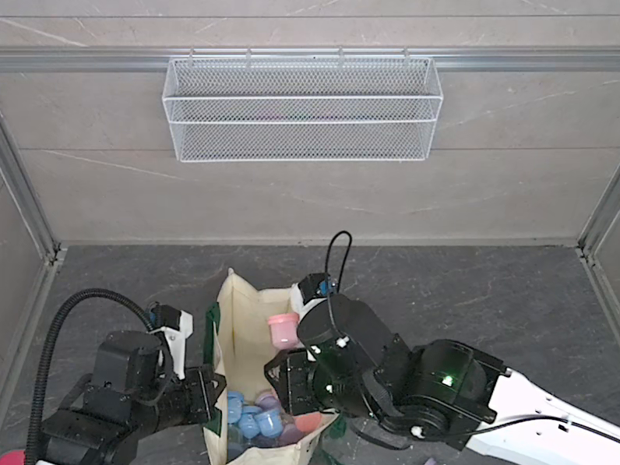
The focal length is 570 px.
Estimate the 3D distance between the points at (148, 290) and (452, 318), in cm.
60.8
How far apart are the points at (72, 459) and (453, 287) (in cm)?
85.7
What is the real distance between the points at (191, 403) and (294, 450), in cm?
14.0
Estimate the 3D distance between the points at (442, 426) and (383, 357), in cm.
7.5
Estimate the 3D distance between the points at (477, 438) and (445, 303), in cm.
69.5
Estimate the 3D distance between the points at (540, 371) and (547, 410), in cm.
63.5
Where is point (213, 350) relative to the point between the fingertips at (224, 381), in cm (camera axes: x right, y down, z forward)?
-2.3, -3.7, 4.6
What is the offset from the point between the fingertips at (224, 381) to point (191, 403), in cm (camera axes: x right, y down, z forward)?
-2.8, 1.2, -9.9
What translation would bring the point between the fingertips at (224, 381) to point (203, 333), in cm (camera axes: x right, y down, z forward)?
-4.1, -6.0, 7.6
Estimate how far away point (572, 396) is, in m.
1.00
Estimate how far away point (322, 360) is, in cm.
50.6
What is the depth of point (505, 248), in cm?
124.3
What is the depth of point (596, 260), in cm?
128.1
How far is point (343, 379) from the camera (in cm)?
51.1
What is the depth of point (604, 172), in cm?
114.0
